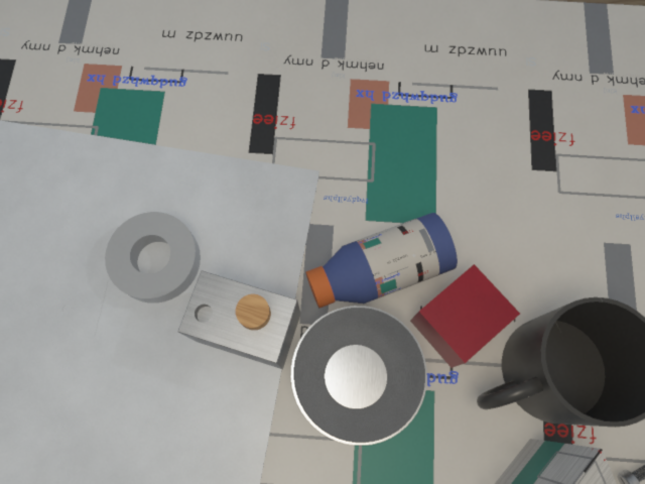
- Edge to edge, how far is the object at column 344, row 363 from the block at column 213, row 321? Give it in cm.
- 0.8 cm
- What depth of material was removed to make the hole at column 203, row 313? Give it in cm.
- 0.9 cm
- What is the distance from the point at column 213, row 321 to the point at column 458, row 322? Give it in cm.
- 17.3 cm
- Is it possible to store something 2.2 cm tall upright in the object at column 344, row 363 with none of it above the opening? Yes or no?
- yes
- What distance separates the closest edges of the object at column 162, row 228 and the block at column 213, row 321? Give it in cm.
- 2.0 cm
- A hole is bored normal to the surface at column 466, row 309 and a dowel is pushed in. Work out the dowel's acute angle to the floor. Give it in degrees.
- 90 deg
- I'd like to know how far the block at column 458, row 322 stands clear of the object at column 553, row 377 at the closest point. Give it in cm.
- 1.1 cm
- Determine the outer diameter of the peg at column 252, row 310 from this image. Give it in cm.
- 2.3 cm
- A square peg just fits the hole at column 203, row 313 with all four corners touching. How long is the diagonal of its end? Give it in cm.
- 1.3 cm
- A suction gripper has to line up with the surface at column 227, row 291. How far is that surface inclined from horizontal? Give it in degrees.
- 0 deg
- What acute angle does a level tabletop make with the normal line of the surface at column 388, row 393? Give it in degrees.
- 32 deg
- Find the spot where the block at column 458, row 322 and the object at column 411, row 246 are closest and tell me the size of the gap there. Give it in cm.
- 0.7 cm
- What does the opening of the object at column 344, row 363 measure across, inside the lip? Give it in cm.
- 9.3 cm
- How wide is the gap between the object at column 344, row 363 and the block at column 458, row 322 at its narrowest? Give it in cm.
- 1.4 cm
